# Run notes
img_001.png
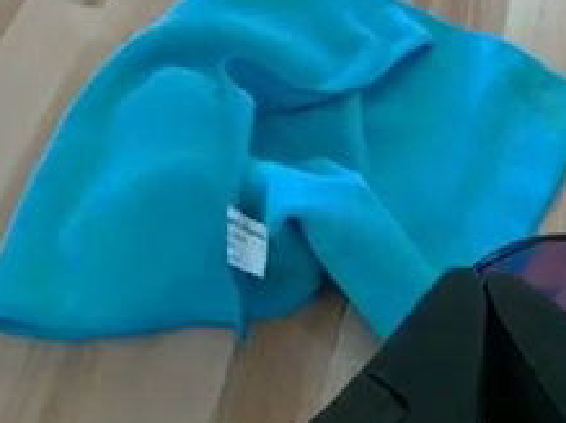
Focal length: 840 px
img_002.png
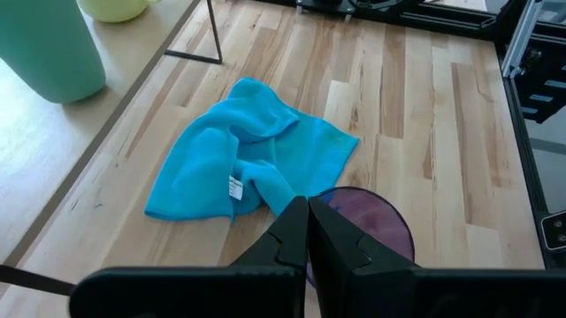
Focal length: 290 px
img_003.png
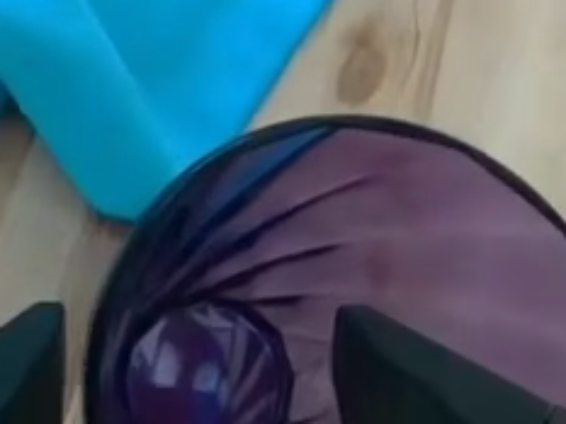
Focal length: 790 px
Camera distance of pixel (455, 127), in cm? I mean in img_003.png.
The distance from the camera to pixel (455, 127) is 32.5 centimetres.
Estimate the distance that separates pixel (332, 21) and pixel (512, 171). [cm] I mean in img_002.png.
As the crow flies, pixel (332, 21) to pixel (512, 171) is 43.7 centimetres.
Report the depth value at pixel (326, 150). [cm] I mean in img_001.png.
The photo places pixel (326, 150) at a depth of 40.9 centimetres.
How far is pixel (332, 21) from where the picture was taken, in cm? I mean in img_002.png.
The range from the camera to pixel (332, 21) is 61.0 centimetres.
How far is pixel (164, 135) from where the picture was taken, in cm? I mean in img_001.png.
From where the picture was taken, pixel (164, 135) is about 40.0 centimetres away.
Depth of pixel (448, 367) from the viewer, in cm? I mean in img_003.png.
The camera sees pixel (448, 367) at a depth of 8.9 centimetres.
